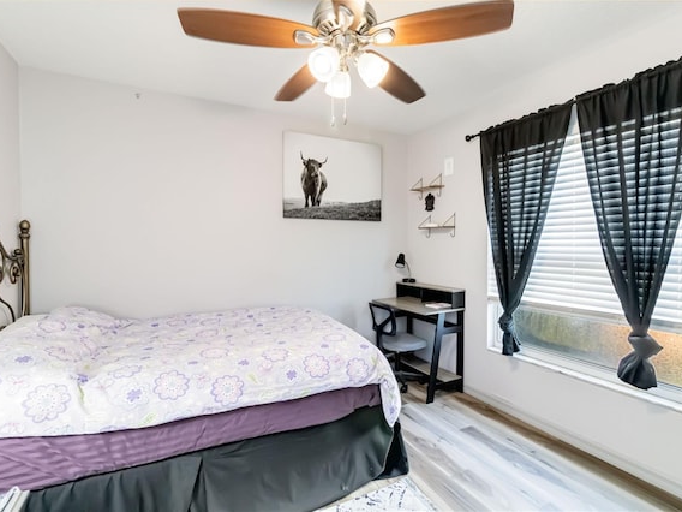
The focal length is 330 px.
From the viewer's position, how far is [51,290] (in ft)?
8.11

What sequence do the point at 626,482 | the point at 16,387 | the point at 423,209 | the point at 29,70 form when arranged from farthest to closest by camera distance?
1. the point at 423,209
2. the point at 29,70
3. the point at 626,482
4. the point at 16,387

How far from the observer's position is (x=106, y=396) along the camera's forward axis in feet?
4.62

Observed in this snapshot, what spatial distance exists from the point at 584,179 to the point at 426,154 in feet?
5.36

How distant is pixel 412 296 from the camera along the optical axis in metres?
3.63

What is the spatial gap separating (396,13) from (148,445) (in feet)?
7.92

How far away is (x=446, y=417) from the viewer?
2.62 metres

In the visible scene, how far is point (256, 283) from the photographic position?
3112 mm

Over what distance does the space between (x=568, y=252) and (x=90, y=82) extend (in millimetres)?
3684

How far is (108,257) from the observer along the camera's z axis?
2.62 metres

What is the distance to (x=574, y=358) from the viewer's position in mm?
2309

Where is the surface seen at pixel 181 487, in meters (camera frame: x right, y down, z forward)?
(-0.70, 1.03, 1.50)

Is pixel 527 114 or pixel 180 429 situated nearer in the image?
pixel 180 429

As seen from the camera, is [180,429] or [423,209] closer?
[180,429]

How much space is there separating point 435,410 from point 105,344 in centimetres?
242

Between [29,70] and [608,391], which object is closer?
[608,391]

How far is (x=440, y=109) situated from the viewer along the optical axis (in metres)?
3.04

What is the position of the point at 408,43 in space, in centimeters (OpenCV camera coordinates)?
(32, -98, 153)

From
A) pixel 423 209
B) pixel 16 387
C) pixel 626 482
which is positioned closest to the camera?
pixel 16 387

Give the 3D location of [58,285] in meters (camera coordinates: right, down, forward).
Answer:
(-2.05, 0.21, 2.49)

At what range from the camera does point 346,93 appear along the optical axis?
1707 millimetres

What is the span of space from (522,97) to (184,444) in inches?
122

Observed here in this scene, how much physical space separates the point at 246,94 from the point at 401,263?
223cm
